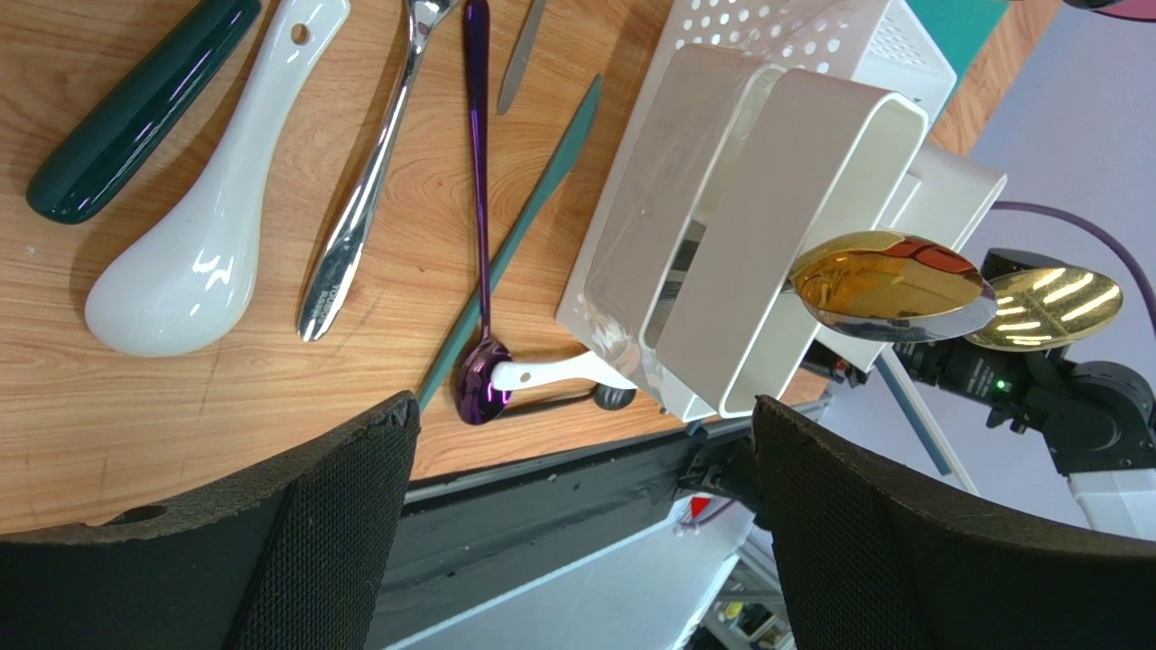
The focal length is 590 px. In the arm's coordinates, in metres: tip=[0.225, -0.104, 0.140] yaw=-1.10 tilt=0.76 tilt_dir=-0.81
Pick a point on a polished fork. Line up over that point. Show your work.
Polished fork: at (359, 217)
Going straight down, the gripper lands at: (358, 219)
Error right in the picture ≈ 0.001 m
Error up in the picture ≈ 0.000 m
Picture right, in the arm's axes = (cos(yaw), sin(yaw)) = (cos(-1.10), sin(-1.10)) = (0.454, -0.891)
Picture up, in the arm's axes = (-sin(yaw), cos(yaw)) = (0.891, 0.454)
Move = error right × picture right + error up × picture up = 0.001 × (0.454, -0.891) + 0.000 × (0.891, 0.454) = (0.000, -0.001) m
Target = tip + move = (0.225, -0.104) + (0.000, -0.001) = (0.225, -0.105) m
Length of the move = √(0.000² + (-0.001)²) = 0.001 m
Lined up to begin with (within 0.02 m)? 0.001 < 0.02, so yes
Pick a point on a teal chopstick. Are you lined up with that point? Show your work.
Teal chopstick: at (523, 230)
Going straight down, the gripper lands at: (358, 219)
Error right in the picture ≈ 0.078 m
Error up in the picture ≈ -0.035 m
Picture right, in the arm's axes = (cos(yaw), sin(yaw)) = (cos(-1.10), sin(-1.10)) = (0.454, -0.891)
Picture up, in the arm's axes = (-sin(yaw), cos(yaw)) = (0.891, 0.454)
Move = error right × picture right + error up × picture up = 0.078 × (0.454, -0.891) + (-0.035) × (0.891, 0.454) = (0.004, -0.085) m
Target = tip + move = (0.225, -0.104) + (0.004, -0.085) = (0.229, -0.189) m
Length of the move = √(0.004² + (-0.085)²) = 0.085 m
Lined up (within 0.02 m)? 0.085 ≥ 0.02, so no
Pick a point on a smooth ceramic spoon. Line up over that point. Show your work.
Smooth ceramic spoon: at (204, 257)
Going straight down, the gripper lands at: (358, 219)
Error right in the picture ≈ -0.054 m
Error up in the picture ≈ 0.011 m (measured in the arm's xy plane; from this camera angle, the point appears below the landing spot)
Picture right, in the arm's axes = (cos(yaw), sin(yaw)) = (cos(-1.10), sin(-1.10)) = (0.454, -0.891)
Picture up, in the arm's axes = (-sin(yaw), cos(yaw)) = (0.891, 0.454)
Move = error right × picture right + error up × picture up = -0.054 × (0.454, -0.891) + 0.011 × (0.891, 0.454) = (-0.015, 0.053) m
Target = tip + move = (0.225, -0.104) + (-0.015, 0.053) = (0.210, -0.051) m
Length of the move = √((-0.015)² + 0.053²) = 0.055 m
Lined up to begin with (within 0.02 m)? 0.055 ≥ 0.02, so no
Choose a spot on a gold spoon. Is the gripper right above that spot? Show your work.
Gold spoon: at (889, 284)
Going straight down, the gripper lands at: (358, 219)
Error right in the picture ≈ 0.099 m
Error up in the picture ≈ 0.007 m (measured in the arm's xy plane; from this camera angle, the point appears below the landing spot)
Picture right, in the arm's axes = (cos(yaw), sin(yaw)) = (cos(-1.10), sin(-1.10)) = (0.454, -0.891)
Picture up, in the arm's axes = (-sin(yaw), cos(yaw)) = (0.891, 0.454)
Move = error right × picture right + error up × picture up = 0.099 × (0.454, -0.891) + 0.007 × (0.891, 0.454) = (0.051, -0.085) m
Target = tip + move = (0.225, -0.104) + (0.051, -0.085) = (0.276, -0.189) m
Length of the move = √(0.051² + (-0.085)²) = 0.099 m
Lined up (within 0.02 m)? 0.099 ≥ 0.02, so no
